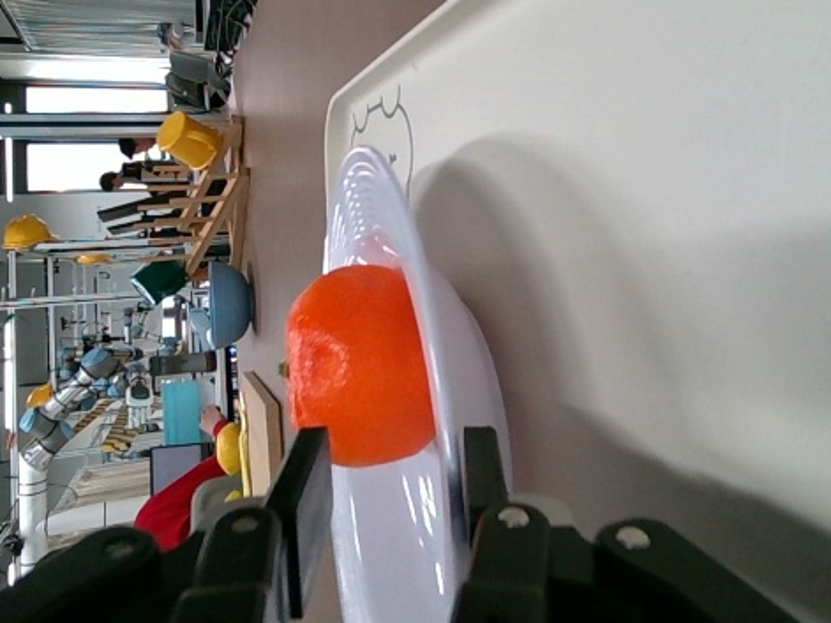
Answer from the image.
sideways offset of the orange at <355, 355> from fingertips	left by 1.5 cm
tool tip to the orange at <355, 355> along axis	4.7 cm
